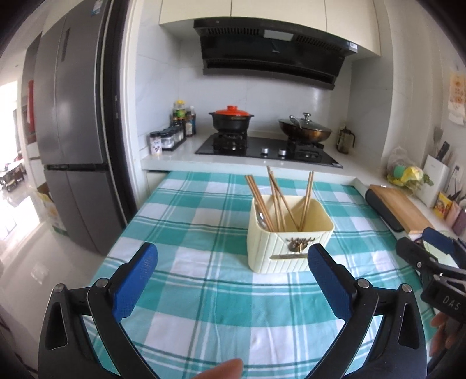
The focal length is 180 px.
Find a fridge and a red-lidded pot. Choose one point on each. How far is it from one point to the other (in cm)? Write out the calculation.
Fridge: pixel (93, 131), depth ≈ 63.7 cm
Red-lidded pot: pixel (230, 120), depth ≈ 88.0 cm
Gap across the image ≈ 66.5 cm
Depth gap = 88.0 − 63.7 = 24.3 cm
Distance = √(gap across the image² + depth gap²) = √(66.5² + 24.3²) = 70.8 cm
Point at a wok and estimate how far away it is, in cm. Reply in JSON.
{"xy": [303, 129], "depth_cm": 81.4}
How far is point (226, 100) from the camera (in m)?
1.132
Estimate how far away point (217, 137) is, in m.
0.942
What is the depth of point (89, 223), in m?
0.950
